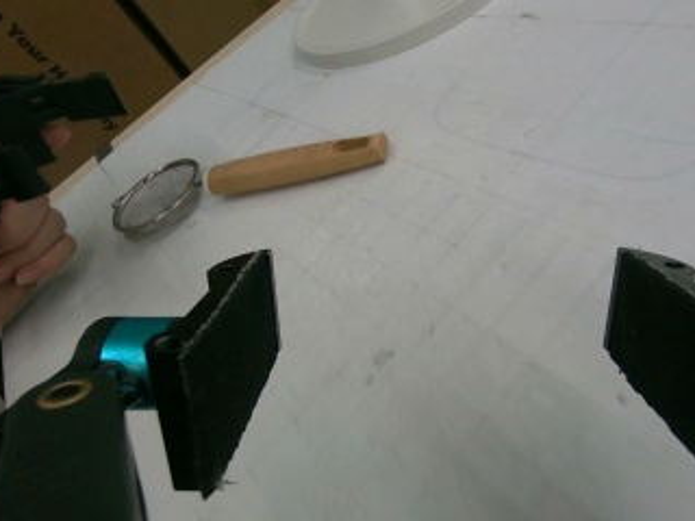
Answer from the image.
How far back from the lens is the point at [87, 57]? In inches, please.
63 inches
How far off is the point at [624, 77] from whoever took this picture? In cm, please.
21 centimetres
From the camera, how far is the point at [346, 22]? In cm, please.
38 centimetres
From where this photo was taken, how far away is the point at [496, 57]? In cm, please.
27 centimetres
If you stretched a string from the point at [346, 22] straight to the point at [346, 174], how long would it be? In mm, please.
186 millimetres
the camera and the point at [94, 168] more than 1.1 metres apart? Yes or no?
no
